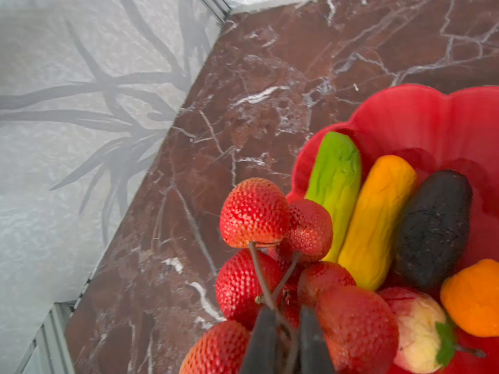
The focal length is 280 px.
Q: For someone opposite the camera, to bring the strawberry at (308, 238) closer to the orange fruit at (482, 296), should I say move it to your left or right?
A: left
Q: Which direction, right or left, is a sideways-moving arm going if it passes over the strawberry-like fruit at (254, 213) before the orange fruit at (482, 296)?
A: right
